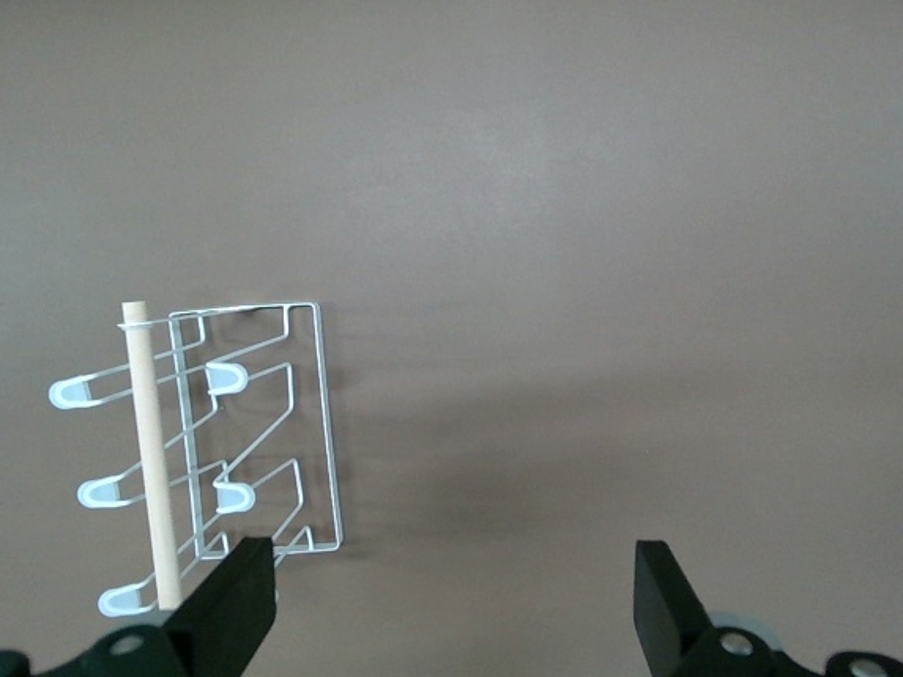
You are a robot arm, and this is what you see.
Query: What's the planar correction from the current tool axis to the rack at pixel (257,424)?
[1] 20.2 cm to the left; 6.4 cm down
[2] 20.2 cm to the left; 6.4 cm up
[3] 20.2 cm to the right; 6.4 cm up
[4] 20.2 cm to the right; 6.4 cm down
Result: 1
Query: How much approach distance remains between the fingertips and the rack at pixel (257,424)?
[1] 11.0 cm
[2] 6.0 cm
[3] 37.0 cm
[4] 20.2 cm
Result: 3
